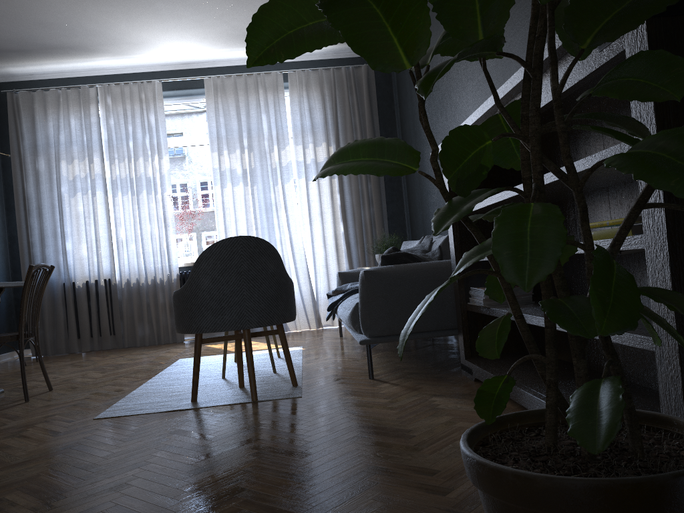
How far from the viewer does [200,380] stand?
3666 mm

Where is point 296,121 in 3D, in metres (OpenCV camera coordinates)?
(-0.49, -1.55, 6.36)

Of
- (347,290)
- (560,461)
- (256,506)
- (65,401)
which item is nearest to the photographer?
(560,461)

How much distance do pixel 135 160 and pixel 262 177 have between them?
52.3 inches

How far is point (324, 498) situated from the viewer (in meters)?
1.57

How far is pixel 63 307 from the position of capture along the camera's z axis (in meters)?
6.19

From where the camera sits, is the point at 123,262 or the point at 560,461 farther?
the point at 123,262

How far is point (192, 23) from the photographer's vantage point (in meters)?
5.48

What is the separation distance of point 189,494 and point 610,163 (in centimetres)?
146

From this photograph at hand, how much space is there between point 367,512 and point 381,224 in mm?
5039

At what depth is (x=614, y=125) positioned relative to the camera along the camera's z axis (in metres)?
0.96

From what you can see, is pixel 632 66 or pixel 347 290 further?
pixel 347 290

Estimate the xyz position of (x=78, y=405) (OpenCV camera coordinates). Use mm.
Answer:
(-1442, 762, 3242)

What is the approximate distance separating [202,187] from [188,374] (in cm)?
320

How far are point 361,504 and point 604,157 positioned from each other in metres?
1.09

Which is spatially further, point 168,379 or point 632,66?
point 168,379

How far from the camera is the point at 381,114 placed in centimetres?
660

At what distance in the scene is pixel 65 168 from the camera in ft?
20.4

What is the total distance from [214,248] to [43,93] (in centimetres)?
453

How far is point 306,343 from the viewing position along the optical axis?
508cm

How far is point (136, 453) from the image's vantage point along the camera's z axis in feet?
7.11

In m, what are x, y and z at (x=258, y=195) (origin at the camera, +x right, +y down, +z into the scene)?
(-0.88, -0.75, 6.30)

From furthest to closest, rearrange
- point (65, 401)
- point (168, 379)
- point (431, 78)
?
point (168, 379)
point (65, 401)
point (431, 78)
